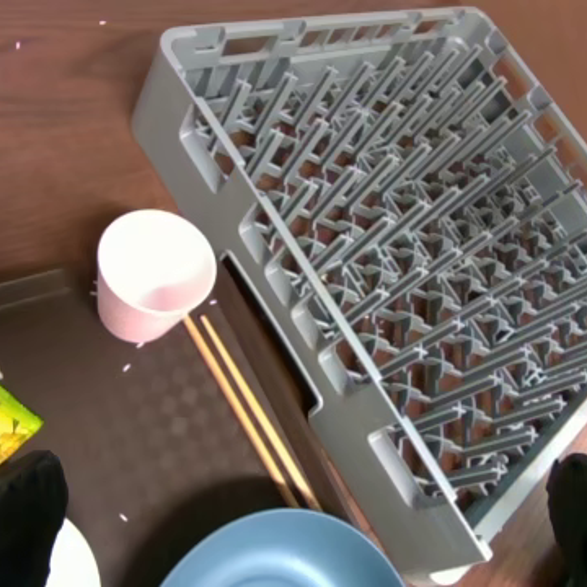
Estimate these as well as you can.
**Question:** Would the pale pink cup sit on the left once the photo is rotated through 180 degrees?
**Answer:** No

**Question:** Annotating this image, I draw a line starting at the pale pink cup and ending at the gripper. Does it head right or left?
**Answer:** Right

